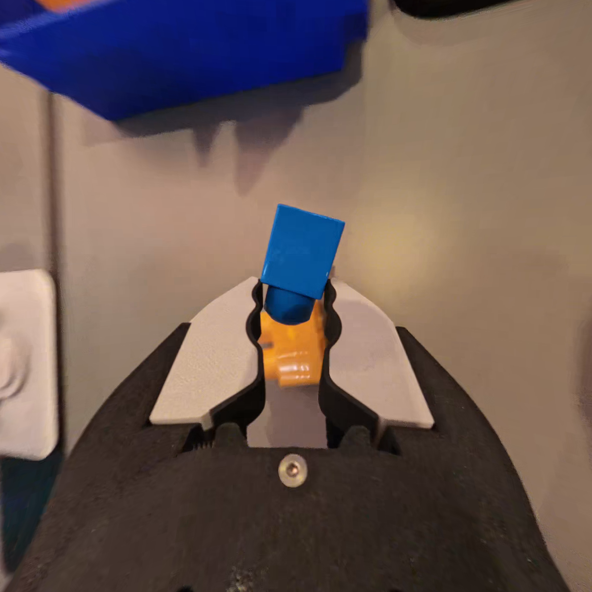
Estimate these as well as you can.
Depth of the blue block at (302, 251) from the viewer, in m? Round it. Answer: Roughly 0.11 m.
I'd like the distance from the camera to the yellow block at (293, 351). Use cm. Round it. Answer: 20 cm or so.
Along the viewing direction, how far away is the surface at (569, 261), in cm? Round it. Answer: It's roughly 18 cm from the lens.
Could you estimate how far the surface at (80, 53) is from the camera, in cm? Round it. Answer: It's about 19 cm away.
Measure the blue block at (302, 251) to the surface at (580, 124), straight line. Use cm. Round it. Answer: The distance is about 24 cm.
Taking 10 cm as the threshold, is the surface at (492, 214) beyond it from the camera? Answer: Yep
